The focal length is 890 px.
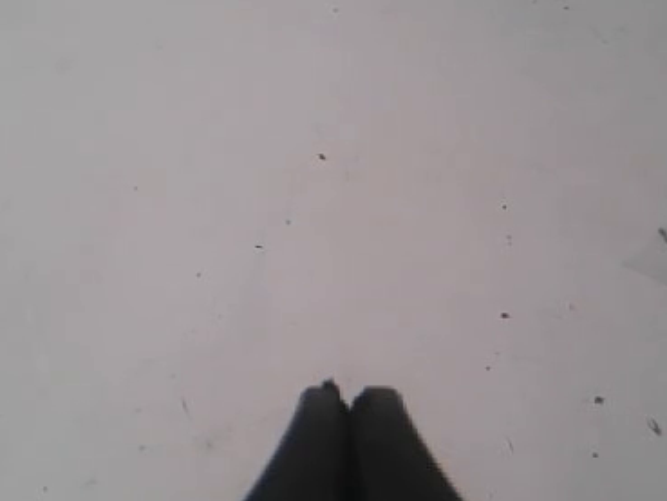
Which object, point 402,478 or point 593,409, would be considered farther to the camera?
point 593,409

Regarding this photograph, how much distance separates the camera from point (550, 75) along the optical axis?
40.9 centimetres

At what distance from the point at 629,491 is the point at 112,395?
169mm

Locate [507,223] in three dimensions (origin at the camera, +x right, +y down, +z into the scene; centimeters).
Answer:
(6.8, -1.1, 34.7)

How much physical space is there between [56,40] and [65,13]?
25mm

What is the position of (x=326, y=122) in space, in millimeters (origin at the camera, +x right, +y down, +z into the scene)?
(-3, -59, 404)

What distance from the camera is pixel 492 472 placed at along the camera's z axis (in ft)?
0.886

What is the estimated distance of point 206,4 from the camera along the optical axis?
482mm

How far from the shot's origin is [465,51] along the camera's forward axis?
1.409 feet

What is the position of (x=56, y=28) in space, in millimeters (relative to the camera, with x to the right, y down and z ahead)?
(-150, -121, 480)

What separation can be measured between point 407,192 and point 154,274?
4.22 inches

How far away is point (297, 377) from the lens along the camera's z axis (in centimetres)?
30.6

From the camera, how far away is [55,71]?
0.453 meters

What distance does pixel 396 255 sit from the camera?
0.342m

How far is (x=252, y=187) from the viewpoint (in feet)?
1.245

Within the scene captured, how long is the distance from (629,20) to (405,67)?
112 millimetres

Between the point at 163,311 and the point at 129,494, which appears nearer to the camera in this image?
the point at 129,494

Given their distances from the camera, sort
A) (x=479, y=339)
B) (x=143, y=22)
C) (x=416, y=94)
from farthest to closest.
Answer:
(x=143, y=22)
(x=416, y=94)
(x=479, y=339)

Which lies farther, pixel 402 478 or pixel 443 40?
pixel 443 40

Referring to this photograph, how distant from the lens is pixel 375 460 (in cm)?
9.5

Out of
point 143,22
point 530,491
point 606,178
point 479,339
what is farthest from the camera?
point 143,22

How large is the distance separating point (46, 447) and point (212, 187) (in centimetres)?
13.3

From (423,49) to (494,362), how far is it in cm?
19.1
